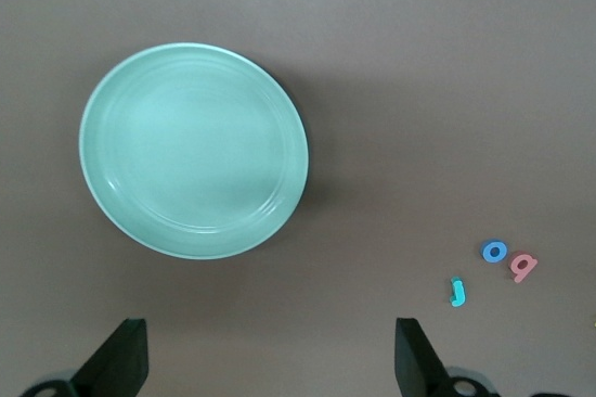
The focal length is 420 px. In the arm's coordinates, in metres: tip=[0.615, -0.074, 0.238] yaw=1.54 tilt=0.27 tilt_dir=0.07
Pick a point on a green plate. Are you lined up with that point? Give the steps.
Green plate: pixel (193, 146)
Where the gripper would land: (280, 146)
Offset right in the image ≈ -0.080 m
Offset up in the image ≈ 0.001 m
Image right, in the arm's axes = (cos(yaw), sin(yaw)) = (cos(1.54), sin(1.54)) = (0.031, 1.000)
Image up, in the arm's axes = (-sin(yaw), cos(yaw)) = (-1.000, 0.031)
Move = offset right × image right + offset up × image up = -0.080 × (0.031, 1.000) + 0.001 × (-1.000, 0.031) = (-0.003, -0.080) m
New position = tip + move = (0.615, -0.074) + (-0.003, -0.080) = (0.612, -0.154) m
Distance to move = √((-0.003)² + (-0.080)²) = 0.080 m
Lined up (within 0.02 m)? 0.080 ≥ 0.02, so no
